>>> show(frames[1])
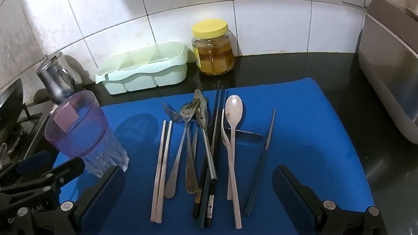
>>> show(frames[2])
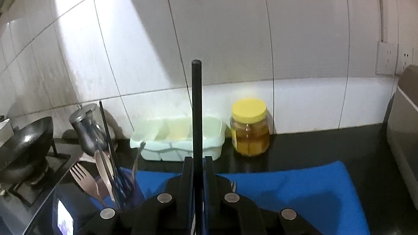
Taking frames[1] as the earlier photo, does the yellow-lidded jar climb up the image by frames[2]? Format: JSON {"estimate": "no"}
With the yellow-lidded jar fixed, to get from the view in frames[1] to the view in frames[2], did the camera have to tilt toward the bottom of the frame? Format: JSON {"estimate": "no"}
